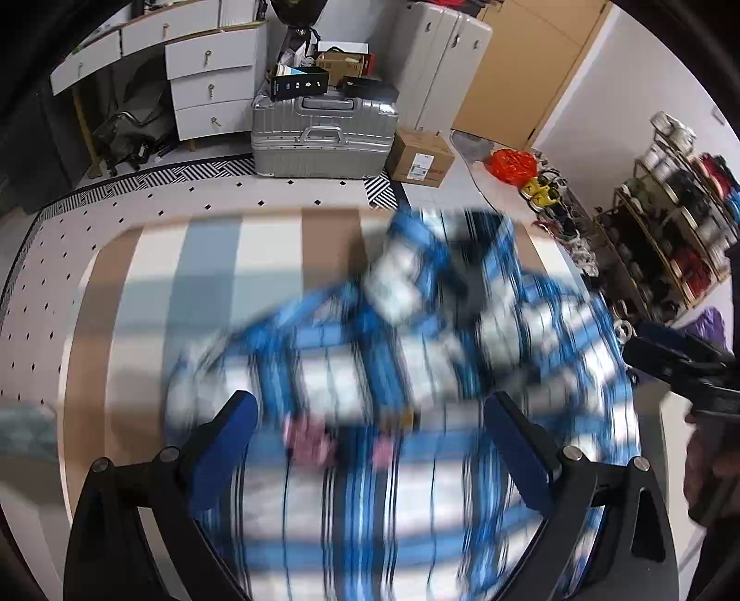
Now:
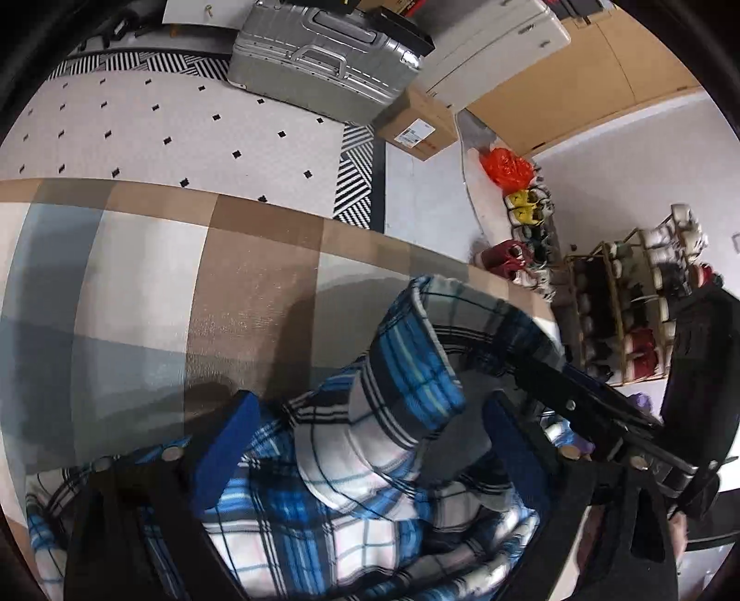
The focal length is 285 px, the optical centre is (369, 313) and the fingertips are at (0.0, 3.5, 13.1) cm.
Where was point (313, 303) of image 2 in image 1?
[363, 240]
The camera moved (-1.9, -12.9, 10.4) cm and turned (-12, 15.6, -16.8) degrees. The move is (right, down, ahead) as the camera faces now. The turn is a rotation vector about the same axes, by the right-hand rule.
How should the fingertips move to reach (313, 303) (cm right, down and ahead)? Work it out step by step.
Same point in image 1: (363, 240)
Lens distortion: small
Without the rotation = (363, 240) rotated by (12, -15.6, 16.8) degrees = (314, 158)
Shift in y = 158 - 303 = -145 px
Pixels from centre = 158 - 313 = -155 px
Depth = (focal length * move down - pixels from centre * move ahead) / shift = (285 * (-12.9) - (-155) * 10.4) / (-145) = (-3676.5 - (-1612)) / (-145) = -2064.5 / (-145) = 14.2 cm
Right of the camera = (x - centre x) * depth / focal length = (313 - 369) * 14.2 / 285 = -2.8 cm
Down from the camera = (y - centre y) * depth / focal length = (303 - 313) * 14.2 / 285 = -0.5 cm
Offset = (right, down, depth) - fingertips = (-2.8, -0.5, 14.2) - (0.0, 3.5, 13.1) = (-2.8, -4.0, 1.1) cm
Between the fingers? no
